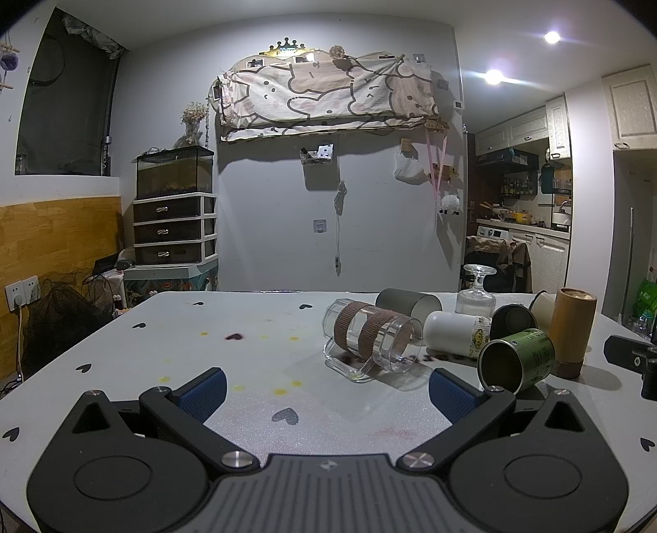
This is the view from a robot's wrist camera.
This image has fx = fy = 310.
- pixel of the table: column 123, row 348
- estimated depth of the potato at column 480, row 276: Not found
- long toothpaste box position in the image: No long toothpaste box visible
